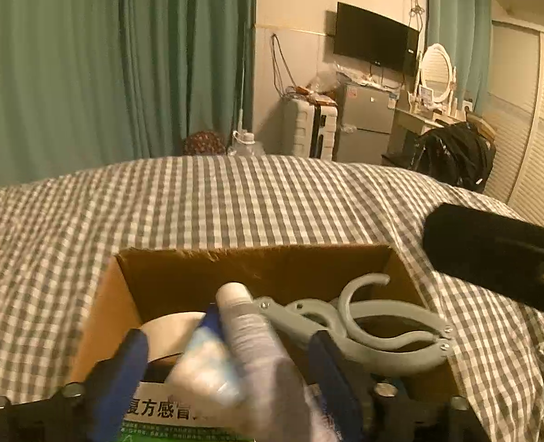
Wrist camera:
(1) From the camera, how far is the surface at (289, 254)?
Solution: 20.3 cm
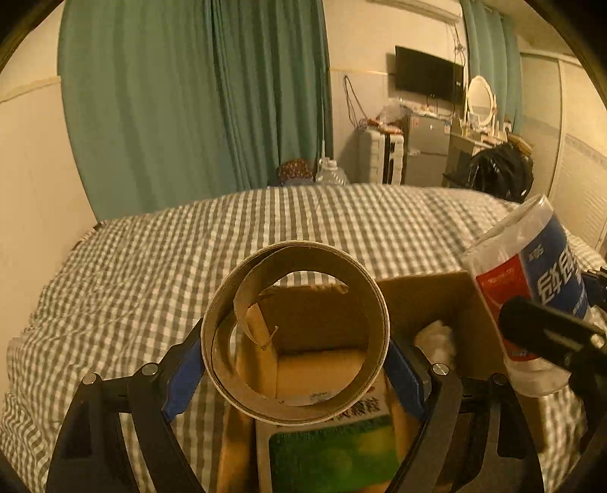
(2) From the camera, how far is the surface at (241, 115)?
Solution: 173.9 cm
